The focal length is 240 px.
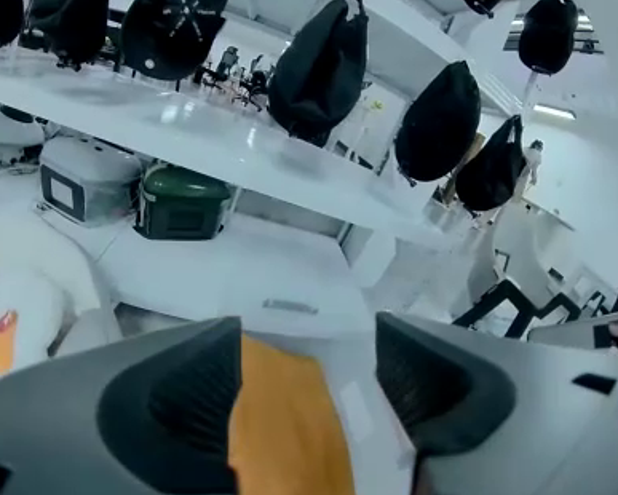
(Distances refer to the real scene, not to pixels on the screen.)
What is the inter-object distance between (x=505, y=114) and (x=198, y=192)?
3.024 feet

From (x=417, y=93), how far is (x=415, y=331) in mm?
1108

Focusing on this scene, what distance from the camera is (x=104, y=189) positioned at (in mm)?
614

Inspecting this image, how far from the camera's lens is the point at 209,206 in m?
0.778

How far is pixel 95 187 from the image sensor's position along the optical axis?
57.9 cm

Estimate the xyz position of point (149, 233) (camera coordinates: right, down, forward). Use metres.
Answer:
(-0.529, -0.028, 0.721)

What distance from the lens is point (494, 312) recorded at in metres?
0.542

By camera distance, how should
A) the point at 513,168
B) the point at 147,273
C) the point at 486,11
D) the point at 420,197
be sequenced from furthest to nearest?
the point at 420,197
the point at 147,273
the point at 513,168
the point at 486,11

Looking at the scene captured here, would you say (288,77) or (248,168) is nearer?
(288,77)

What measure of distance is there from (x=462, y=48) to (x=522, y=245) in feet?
2.337

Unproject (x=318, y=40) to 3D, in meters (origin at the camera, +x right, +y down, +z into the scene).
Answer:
(0.014, -0.295, 0.267)

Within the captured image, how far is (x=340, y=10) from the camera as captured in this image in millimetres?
255

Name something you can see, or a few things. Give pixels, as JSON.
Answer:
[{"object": "orange pillow", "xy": [286, 451]}]

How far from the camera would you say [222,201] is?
798 mm

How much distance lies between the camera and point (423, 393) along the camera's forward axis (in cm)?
7.1

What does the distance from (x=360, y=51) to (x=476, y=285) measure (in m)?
0.640

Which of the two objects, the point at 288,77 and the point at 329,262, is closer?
the point at 288,77

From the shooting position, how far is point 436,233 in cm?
62.9
